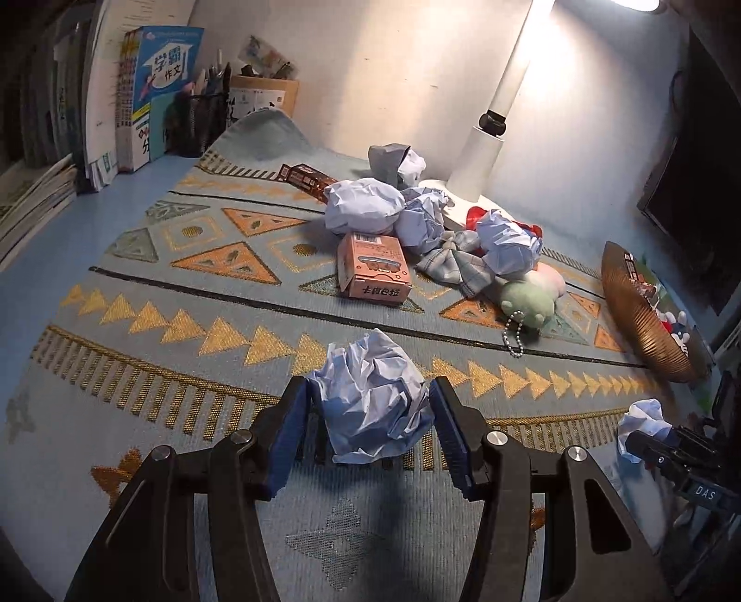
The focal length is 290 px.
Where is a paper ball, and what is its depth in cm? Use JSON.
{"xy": [373, 403], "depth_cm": 10.3}
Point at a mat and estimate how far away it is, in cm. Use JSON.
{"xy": [195, 297], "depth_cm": 15.8}
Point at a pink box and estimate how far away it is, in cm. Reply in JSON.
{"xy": [373, 266], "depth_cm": 18.9}
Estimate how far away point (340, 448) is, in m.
0.104
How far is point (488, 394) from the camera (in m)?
0.165
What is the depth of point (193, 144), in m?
0.305
